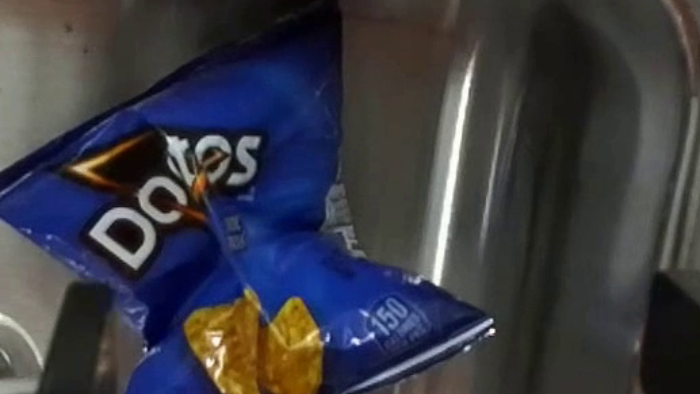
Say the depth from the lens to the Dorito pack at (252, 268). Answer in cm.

31.2

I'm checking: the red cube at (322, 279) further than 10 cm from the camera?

No red cube in view

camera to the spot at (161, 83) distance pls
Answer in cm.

32.3

